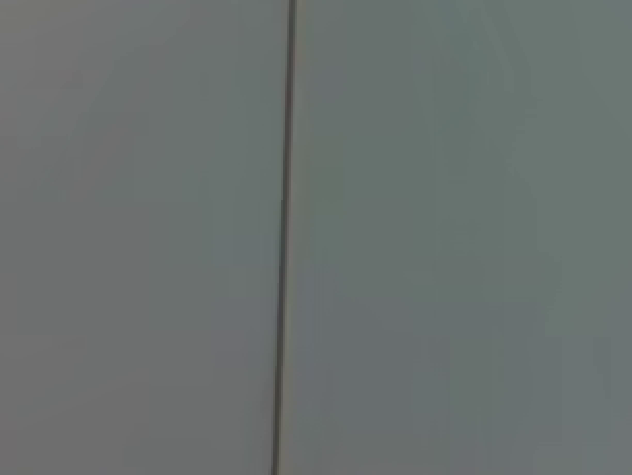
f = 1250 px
How far does the spot at pixel <56, 87> lie from the point of view of this shot? Tell me briefly.
Answer: I'd say 458 mm.
how much farther is the spot at pixel <614, 102> compared to the spot at pixel <250, 445>
Tell me briefly.
Answer: by 189 mm
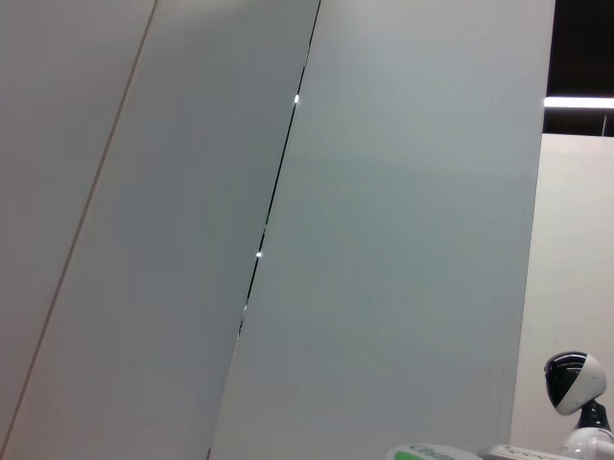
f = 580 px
How far does the spot at pixel <383, 76> lie from the point of view of this shot? Tell me briefly.
Answer: I'd say 976 mm.
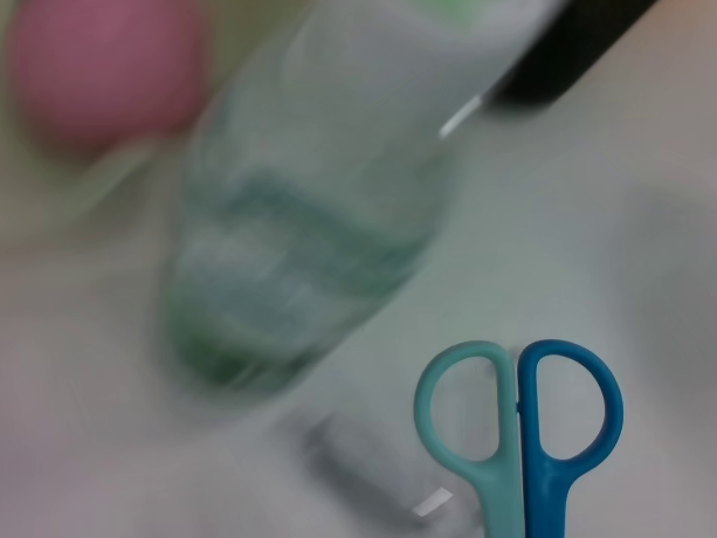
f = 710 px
How far does the spot at pixel <328, 488> lie from the point of view of this shot? Tell me briefly.
Answer: I'd say 246 mm.
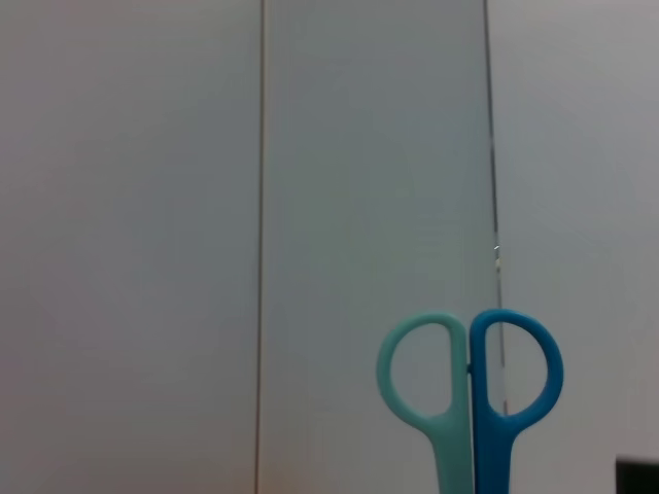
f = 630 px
How far does the spot at pixel <200, 265> lie from the point of view of this shot? Tell me briefly.
Answer: I'd say 468 mm.
